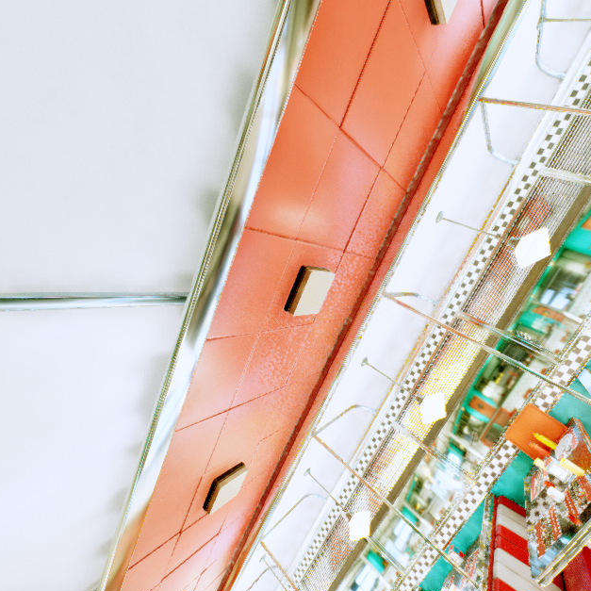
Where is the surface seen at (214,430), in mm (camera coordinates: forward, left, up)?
(2207, 591, -983)

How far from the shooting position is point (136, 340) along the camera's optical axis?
3.97 ft

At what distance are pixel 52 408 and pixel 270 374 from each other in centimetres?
156

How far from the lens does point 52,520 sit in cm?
133

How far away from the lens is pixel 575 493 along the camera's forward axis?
2.61 meters

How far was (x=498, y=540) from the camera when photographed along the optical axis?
10.7 feet

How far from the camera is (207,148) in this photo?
105 cm

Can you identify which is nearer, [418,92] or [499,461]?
[418,92]

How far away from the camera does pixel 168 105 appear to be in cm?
90

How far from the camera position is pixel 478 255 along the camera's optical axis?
410 centimetres

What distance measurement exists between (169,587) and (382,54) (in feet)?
15.5

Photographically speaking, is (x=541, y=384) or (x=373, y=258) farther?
(x=541, y=384)

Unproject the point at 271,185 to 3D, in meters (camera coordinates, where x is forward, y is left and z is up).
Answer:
(1.51, 0.12, 0.55)

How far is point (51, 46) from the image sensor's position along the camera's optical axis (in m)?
0.67

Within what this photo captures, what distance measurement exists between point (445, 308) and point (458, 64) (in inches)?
114

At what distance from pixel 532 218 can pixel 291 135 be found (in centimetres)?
374

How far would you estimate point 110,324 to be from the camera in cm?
110

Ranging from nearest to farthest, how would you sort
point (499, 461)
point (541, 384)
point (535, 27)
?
point (535, 27) → point (541, 384) → point (499, 461)

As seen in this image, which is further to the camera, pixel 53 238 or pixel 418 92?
pixel 418 92

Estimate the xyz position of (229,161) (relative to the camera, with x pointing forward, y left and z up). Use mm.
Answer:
(1069, 234, 476)

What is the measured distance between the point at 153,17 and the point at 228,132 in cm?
36

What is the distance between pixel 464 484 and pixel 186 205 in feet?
17.0

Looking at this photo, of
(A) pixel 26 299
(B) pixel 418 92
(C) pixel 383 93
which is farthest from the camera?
(B) pixel 418 92
